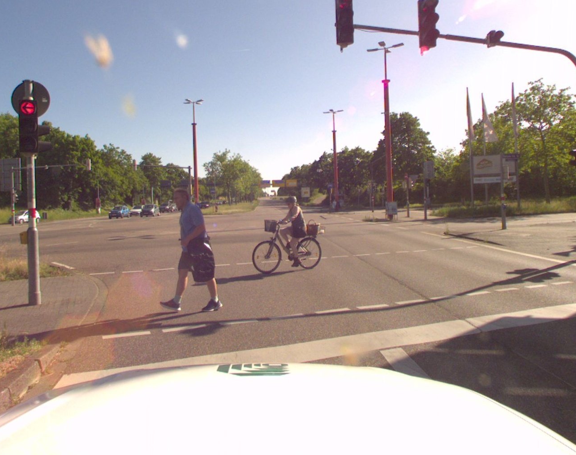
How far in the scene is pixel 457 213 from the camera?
3284cm

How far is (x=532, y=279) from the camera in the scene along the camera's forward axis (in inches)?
341

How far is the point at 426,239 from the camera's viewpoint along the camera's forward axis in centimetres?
1657

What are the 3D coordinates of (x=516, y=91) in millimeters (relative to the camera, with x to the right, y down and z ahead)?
(17483, -10495, 34879)

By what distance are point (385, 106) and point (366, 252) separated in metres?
21.9

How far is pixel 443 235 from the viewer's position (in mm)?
18157

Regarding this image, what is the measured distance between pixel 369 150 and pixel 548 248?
61775mm

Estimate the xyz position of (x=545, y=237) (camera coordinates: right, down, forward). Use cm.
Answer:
(913, 29, 1662)

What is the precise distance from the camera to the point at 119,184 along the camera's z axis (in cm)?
7482

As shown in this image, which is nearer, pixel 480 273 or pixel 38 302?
pixel 38 302

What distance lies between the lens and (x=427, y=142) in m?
65.3

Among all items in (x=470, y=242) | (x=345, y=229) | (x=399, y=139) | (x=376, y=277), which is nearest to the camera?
(x=376, y=277)

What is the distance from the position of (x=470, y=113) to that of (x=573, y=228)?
18413 mm

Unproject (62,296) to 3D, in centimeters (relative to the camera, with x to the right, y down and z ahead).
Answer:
(-391, 116, 723)

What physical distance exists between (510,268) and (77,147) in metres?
63.3

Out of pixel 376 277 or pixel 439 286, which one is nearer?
pixel 439 286

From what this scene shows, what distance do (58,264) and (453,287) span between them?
8549mm

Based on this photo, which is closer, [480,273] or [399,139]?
[480,273]

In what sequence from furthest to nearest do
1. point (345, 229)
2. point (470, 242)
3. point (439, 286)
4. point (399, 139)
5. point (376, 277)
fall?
point (399, 139) > point (345, 229) > point (470, 242) > point (376, 277) > point (439, 286)

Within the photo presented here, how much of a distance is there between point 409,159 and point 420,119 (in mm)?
6116

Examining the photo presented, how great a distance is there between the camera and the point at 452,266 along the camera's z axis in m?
10.4

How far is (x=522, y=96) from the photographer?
38.4 meters

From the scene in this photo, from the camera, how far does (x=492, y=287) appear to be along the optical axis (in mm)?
7833
